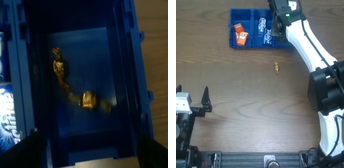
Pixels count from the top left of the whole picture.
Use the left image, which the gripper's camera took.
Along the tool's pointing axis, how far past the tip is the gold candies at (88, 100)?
In the pointing direction, the distance still to close between the jaws and the gold candies at (88, 100) is 0.084 meters.

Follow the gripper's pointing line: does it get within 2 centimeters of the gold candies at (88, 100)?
no

